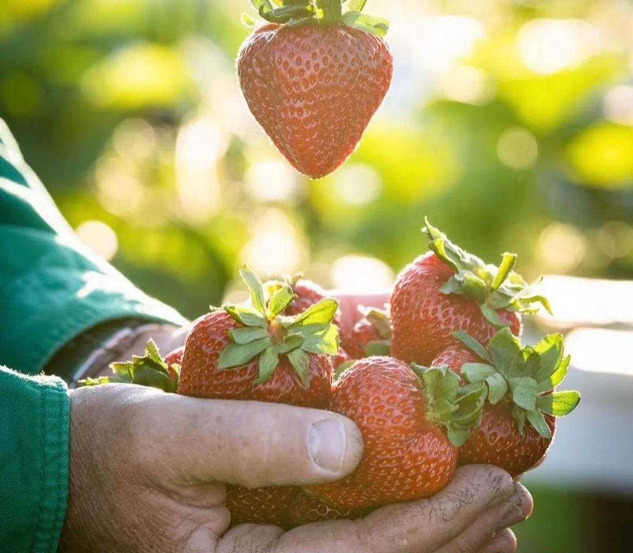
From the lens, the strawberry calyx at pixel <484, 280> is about 484 mm away.
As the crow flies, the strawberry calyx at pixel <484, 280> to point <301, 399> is 83 mm.
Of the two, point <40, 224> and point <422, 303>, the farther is point <40, 224>.
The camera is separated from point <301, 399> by 437 mm.
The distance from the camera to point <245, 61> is 431 mm.
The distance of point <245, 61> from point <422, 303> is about 101 mm.
